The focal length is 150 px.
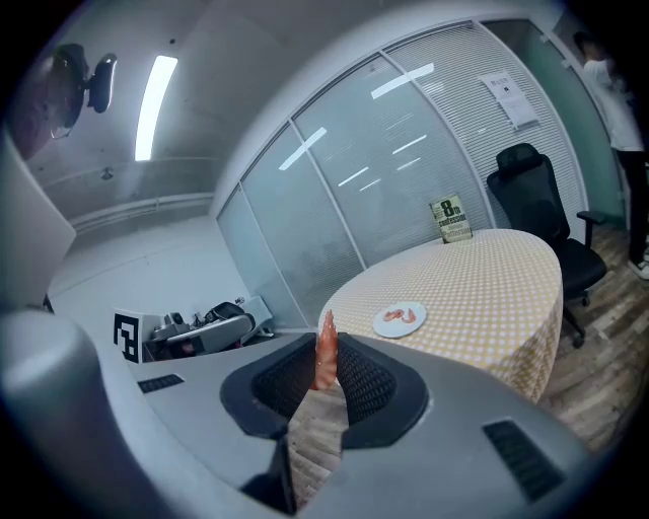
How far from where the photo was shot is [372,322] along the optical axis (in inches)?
17.75

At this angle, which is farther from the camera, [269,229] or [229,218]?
[229,218]

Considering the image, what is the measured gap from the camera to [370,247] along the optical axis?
4.226 ft

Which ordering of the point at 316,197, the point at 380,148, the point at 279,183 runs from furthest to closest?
the point at 279,183 > the point at 316,197 > the point at 380,148

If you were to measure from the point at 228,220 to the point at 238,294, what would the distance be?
1.259 m

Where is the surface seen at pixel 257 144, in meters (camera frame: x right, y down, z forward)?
(-0.833, -1.387, 1.523)

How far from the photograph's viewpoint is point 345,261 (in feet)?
4.716

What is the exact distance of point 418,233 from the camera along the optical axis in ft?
3.491

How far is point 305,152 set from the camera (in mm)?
1297

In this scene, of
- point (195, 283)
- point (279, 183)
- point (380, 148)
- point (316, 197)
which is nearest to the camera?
point (380, 148)

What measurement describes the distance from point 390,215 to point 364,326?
95.8cm

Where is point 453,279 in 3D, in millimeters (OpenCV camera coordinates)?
(428, 70, 422)

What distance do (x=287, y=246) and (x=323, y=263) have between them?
1.627 ft

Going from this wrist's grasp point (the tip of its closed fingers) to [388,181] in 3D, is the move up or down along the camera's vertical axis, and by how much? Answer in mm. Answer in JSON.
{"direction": "up", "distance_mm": 640}

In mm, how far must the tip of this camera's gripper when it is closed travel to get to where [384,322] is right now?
377

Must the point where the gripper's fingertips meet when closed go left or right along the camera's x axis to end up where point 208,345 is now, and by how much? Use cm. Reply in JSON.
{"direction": "left", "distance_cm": 12.7}

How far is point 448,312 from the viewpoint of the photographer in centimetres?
31.2

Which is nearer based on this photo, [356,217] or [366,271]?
[366,271]

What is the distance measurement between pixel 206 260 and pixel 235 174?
58.24 inches

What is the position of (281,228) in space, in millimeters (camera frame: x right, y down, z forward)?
(-506, -341, 1704)

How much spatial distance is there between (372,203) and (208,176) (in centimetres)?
288.5

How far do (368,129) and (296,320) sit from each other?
2.354m

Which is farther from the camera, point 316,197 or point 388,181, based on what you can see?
point 316,197

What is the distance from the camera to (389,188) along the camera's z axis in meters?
1.069

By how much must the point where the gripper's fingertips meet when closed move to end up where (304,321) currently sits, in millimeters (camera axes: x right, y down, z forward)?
(-279, 824, 1904)

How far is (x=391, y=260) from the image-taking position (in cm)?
100.5

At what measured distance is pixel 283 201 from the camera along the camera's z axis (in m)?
1.585
